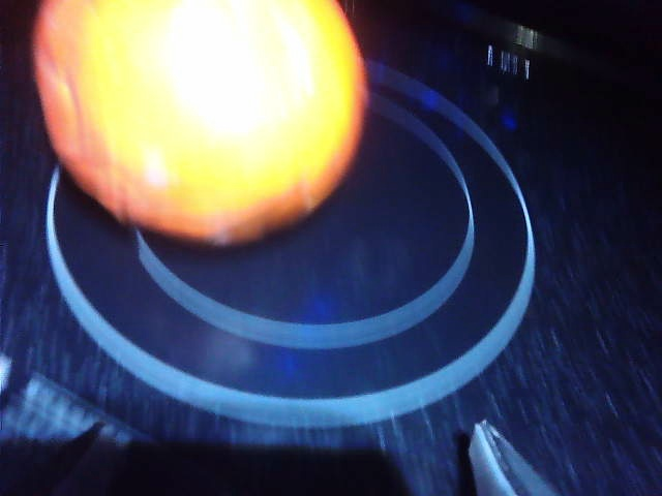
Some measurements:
[request] point (92, 481) vs point (232, 390), which is further away
[reply] Point (232, 390).
[request] What's the distance from my viewpoint to point (229, 441)? A rough figure will do.
[reply] Around 11 centimeters.
[request] Which is the closer of the two, point (530, 424) or point (28, 457)?
[reply] Point (28, 457).
[request] How far from the camera would you say point (147, 312) is? A rough figure will do.
[reply] Around 12 centimeters.
[request] Check: point (220, 421) nearer than 20 centimeters to camera? (Y/N)
[reply] Y.
[request] What's the straight distance from point (147, 312) over to point (92, 481)? A rough figure will do.
[reply] Around 5 centimeters.
